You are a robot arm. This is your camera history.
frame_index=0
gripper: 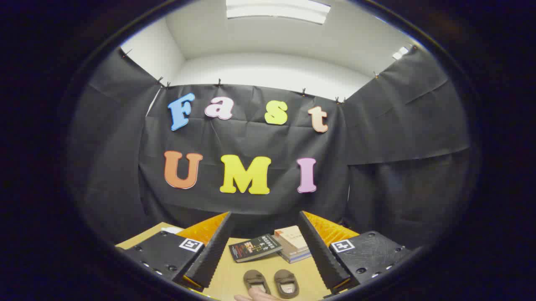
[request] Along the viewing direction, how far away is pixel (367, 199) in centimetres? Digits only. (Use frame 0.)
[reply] 79.7
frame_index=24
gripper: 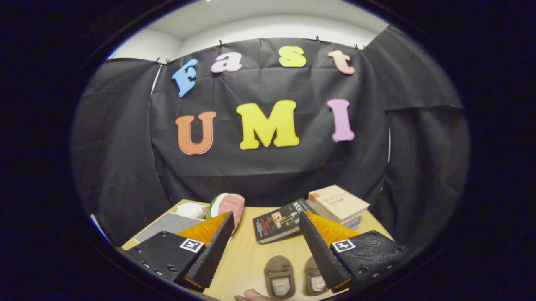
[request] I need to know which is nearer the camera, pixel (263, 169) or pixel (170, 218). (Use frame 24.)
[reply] pixel (170, 218)
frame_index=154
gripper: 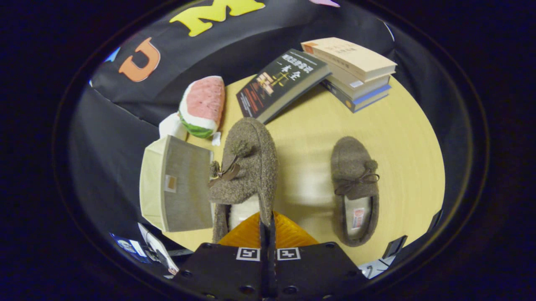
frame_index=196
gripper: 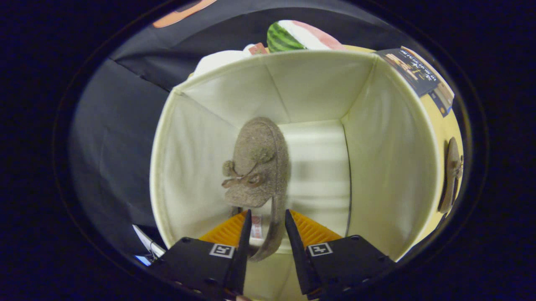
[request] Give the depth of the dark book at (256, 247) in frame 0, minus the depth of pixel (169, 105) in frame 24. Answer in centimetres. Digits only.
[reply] -25.7
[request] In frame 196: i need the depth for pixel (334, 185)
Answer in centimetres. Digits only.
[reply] 19.1
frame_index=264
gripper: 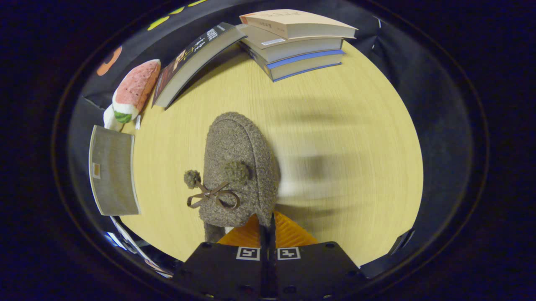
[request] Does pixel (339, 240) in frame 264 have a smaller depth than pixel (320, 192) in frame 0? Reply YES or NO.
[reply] YES
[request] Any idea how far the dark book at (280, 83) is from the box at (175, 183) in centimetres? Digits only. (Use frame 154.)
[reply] 37.8
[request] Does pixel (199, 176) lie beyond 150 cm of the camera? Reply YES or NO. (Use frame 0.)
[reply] NO
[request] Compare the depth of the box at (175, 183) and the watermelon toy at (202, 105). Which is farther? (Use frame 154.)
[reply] watermelon toy
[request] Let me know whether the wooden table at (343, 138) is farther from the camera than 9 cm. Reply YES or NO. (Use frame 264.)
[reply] YES
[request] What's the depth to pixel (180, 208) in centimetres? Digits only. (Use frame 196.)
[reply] 10.3
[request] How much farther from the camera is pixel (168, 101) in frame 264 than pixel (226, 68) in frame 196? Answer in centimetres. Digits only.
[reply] 13.8
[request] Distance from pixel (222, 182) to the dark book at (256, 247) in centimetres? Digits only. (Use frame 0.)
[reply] 56.2
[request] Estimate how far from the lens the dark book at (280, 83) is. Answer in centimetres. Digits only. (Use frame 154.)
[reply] 29.5
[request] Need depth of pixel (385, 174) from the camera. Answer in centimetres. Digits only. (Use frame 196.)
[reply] 8.8
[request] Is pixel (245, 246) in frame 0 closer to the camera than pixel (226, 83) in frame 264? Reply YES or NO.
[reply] NO
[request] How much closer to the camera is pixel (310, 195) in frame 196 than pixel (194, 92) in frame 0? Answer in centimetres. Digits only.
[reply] 79.9
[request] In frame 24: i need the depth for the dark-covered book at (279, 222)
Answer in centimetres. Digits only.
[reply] 47.7
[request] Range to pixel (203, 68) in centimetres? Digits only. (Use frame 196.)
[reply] 18.9
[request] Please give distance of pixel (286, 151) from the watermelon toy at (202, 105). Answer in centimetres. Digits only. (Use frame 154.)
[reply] 29.9
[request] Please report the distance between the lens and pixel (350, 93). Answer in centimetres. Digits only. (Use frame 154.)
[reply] 24.3
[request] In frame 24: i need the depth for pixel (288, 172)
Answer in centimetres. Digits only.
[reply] 79.8
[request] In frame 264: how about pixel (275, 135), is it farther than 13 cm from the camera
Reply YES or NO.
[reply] YES
